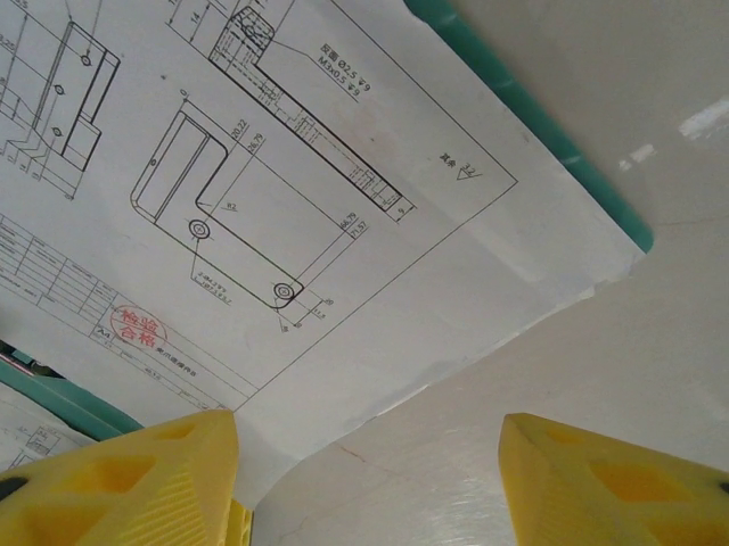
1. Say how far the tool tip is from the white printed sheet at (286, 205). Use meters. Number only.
0.08
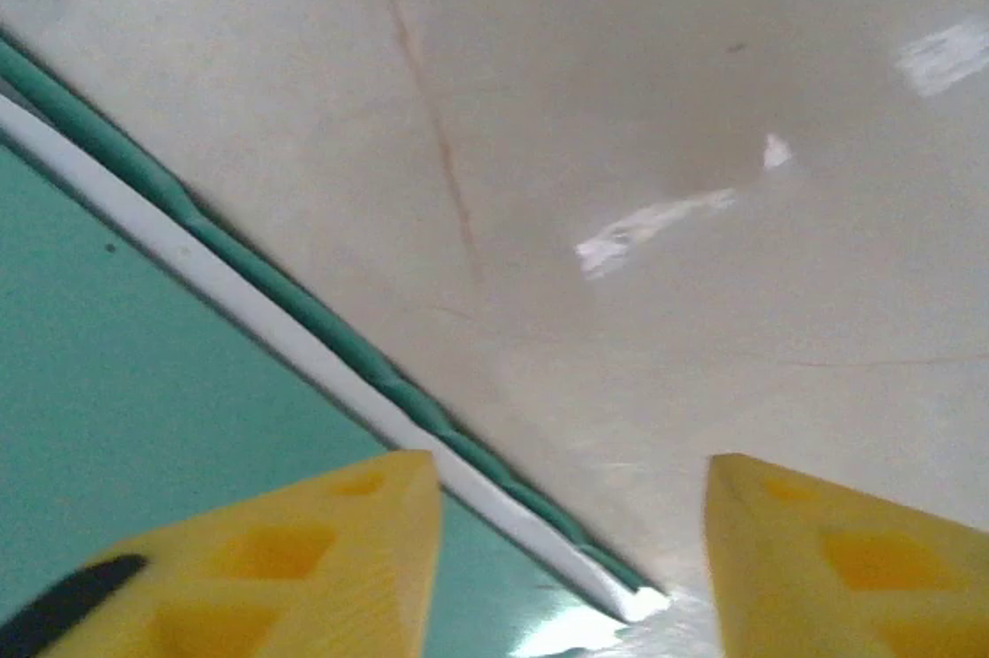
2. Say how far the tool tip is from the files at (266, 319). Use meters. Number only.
0.07
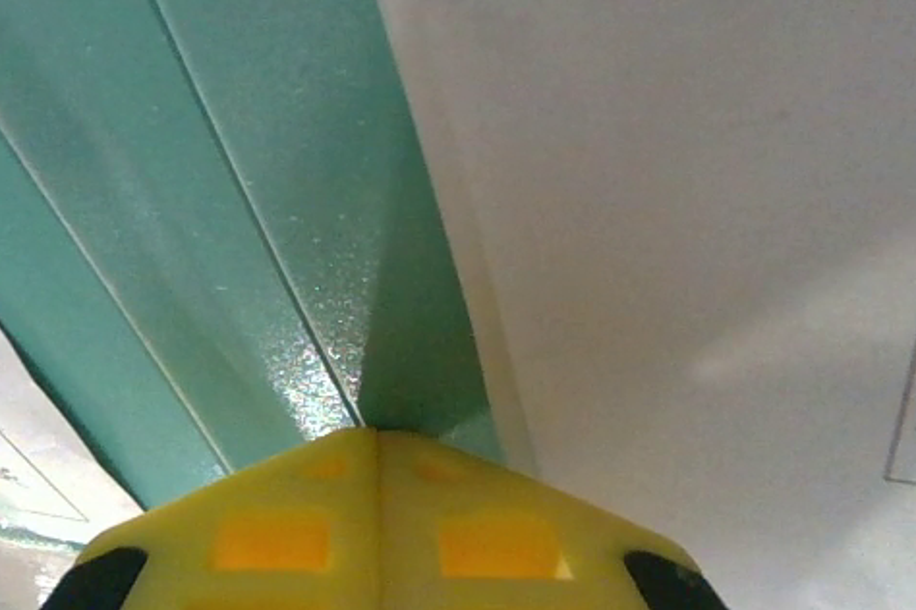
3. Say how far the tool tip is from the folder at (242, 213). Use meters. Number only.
0.04
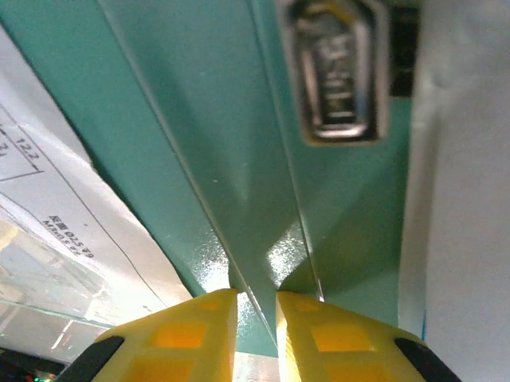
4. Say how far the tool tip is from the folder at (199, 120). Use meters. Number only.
0.06
